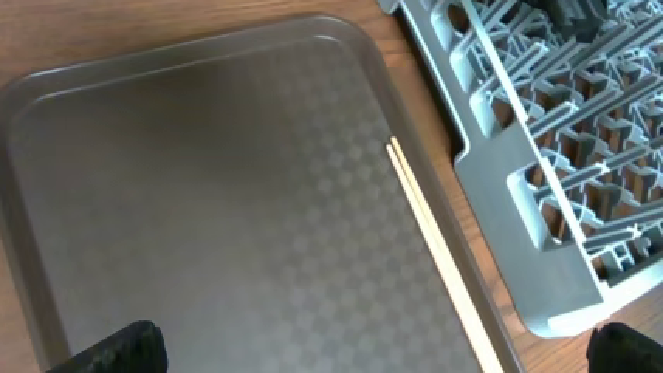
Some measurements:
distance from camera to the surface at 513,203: 38 cm
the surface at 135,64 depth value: 40 cm
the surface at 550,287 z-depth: 37 cm
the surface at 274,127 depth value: 41 cm
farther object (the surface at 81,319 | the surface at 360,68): The surface at 360,68
